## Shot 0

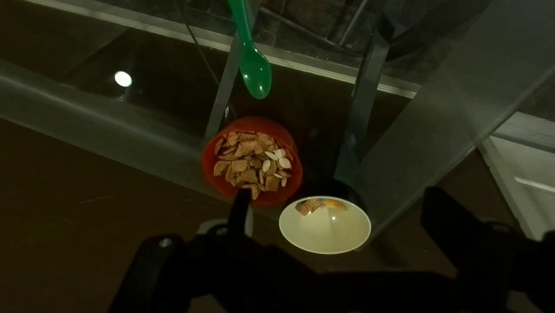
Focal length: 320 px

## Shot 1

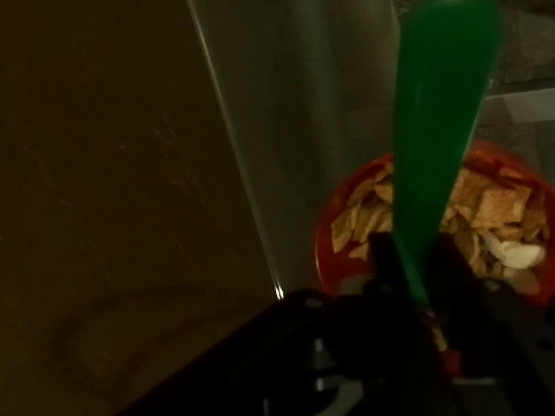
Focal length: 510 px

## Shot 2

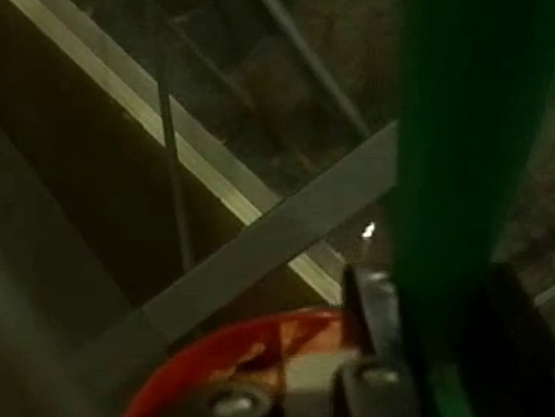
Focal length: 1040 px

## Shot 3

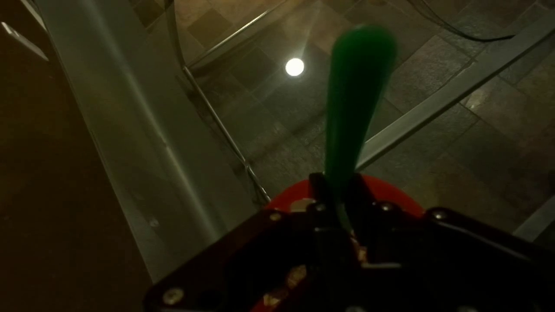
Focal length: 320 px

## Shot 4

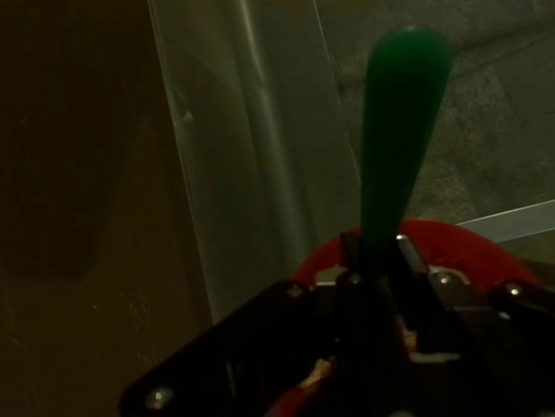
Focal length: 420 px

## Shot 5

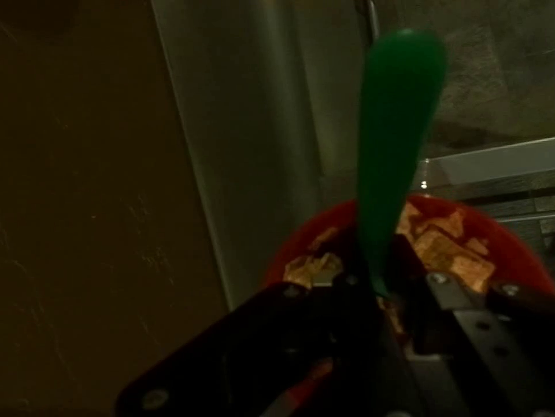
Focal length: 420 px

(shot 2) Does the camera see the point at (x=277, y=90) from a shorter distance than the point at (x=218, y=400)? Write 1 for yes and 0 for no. 0
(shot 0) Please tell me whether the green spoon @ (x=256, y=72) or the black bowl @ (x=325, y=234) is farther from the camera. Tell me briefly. Probably the black bowl.
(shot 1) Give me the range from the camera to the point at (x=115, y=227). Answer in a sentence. I'd estimate 31.3 cm.
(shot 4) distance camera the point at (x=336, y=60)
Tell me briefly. 101.5 cm.
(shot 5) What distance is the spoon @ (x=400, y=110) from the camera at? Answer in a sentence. It's roughly 11.9 cm from the lens.
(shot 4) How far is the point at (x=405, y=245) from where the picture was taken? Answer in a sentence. The point at (x=405, y=245) sits about 15.2 cm away.
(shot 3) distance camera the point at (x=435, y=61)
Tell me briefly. Maybe 110.5 cm.
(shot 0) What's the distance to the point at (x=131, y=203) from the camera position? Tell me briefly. Maybe 53.0 cm.
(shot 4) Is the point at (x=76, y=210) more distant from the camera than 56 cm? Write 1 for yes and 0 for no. 0
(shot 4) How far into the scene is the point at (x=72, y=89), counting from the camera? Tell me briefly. Approximately 33.0 cm.
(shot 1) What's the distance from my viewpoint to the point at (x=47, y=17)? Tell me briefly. Somewhere near 29.7 cm.
